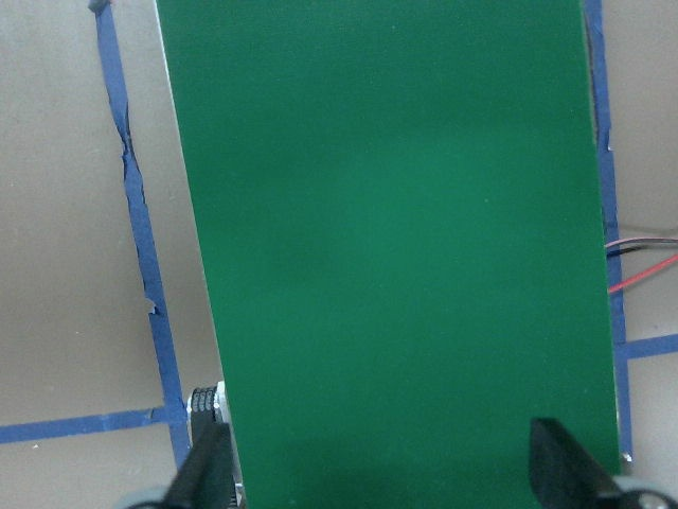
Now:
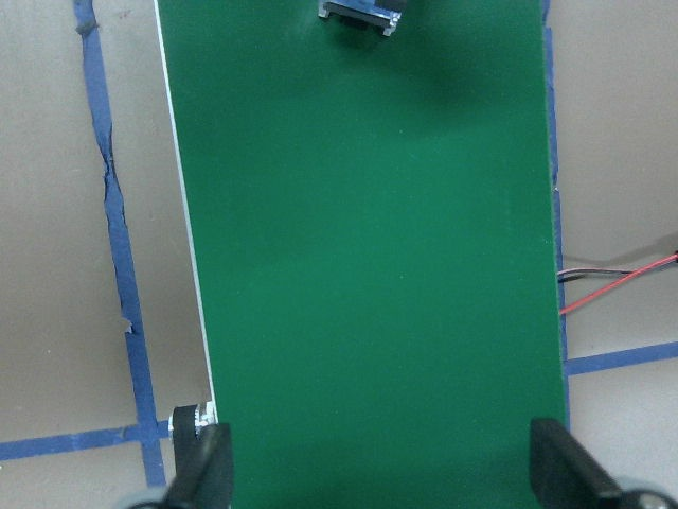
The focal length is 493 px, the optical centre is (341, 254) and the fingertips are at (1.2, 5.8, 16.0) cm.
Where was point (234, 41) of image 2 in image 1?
out of view
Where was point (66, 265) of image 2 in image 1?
[89, 247]
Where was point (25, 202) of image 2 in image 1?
[49, 184]
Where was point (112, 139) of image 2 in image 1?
[129, 117]
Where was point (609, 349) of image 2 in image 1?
[674, 330]
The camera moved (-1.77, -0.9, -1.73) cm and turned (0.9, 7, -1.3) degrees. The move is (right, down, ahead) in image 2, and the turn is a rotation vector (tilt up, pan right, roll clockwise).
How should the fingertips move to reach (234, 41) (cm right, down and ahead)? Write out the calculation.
Same point in image 1: out of view, so can't triangulate
Depth ≈ 18.4 cm
Right of the camera = (x - centre x) · depth / focal length = (234 - 341) · 18.4 / 493 = -4.0 cm
Down from the camera = (y - centre y) · depth / focal length = (41 - 254) · 18.4 / 493 = -7.9 cm
Offset = (right, down, depth) - fingertips = (-4.0, -7.9, 18.4) - (1.2, 5.8, 16.0) = (-5.2, -13.7, 2.4) cm
Would closing now pinch that exact spot? no
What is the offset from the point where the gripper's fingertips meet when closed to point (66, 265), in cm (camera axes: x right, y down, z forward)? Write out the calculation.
Same point in image 1: (89, 247)
Lens distortion: small
With the camera's turn undone = (89, 247) rotated by (-0.9, -7, 1.3) degrees = (8, 248)
Parallax in x = 8 - 66 = -58 px
Pixels from centre = 8 - 341 = -333 px
Depth = (focal length · move right - pixels from centre · move ahead) / parallax = (493 · (-1.77) - (-333) · (-1.73)) / (-58) = (-872.61 - 576.09) / (-58) = -1448.7 / (-58) = 25.0 cm
Right of the camera = (x - centre x) · depth / focal length = (66 - 341) · 25.0 / 493 = -13.9 cm
Down from the camera = (y - centre y) · depth / focal length = (265 - 254) · 25.0 / 493 = 0.6 cm
Offset = (right, down, depth) - fingertips = (-13.9, 0.6, 25.0) - (1.2, 5.8, 16.0) = (-15.1, -5.2, 9.0) cm
Would closing now pinch that exact spot? no
